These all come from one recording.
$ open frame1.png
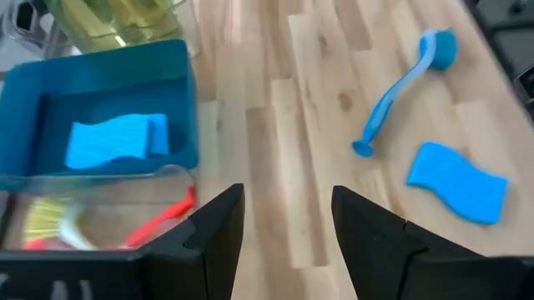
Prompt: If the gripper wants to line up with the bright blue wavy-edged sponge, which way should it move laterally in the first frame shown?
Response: right

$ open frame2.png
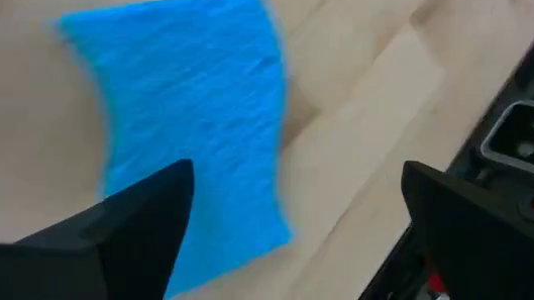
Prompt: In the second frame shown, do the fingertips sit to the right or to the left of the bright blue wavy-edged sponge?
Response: right

